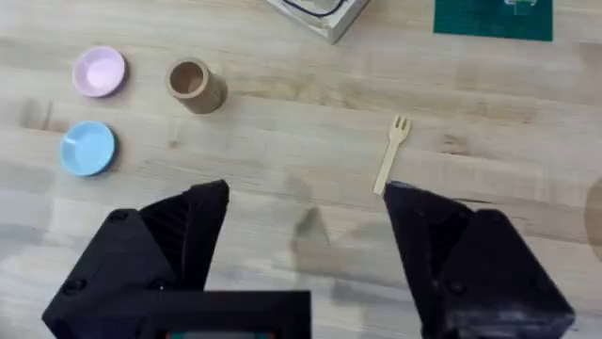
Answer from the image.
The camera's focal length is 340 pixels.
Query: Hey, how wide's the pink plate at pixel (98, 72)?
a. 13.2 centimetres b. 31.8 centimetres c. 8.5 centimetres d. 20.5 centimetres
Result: c. 8.5 centimetres
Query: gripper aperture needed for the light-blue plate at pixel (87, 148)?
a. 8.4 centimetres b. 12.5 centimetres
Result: a. 8.4 centimetres
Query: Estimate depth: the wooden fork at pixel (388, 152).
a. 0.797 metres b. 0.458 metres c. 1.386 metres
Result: b. 0.458 metres
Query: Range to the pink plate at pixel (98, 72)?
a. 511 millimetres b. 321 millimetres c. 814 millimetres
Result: a. 511 millimetres
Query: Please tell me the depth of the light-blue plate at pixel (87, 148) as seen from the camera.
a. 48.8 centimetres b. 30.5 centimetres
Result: a. 48.8 centimetres
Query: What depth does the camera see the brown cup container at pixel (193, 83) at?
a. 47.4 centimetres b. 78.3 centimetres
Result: a. 47.4 centimetres
